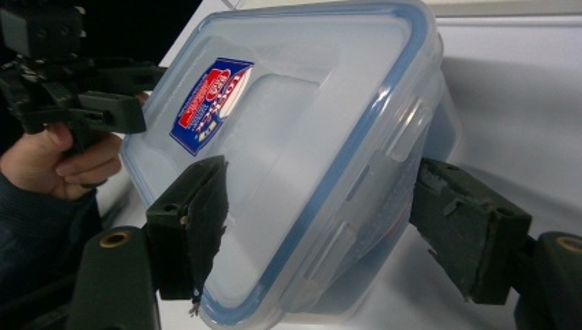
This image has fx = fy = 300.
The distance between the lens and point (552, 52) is 12.6 cm.
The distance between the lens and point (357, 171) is 7.3 cm.
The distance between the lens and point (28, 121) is 18.2 cm.
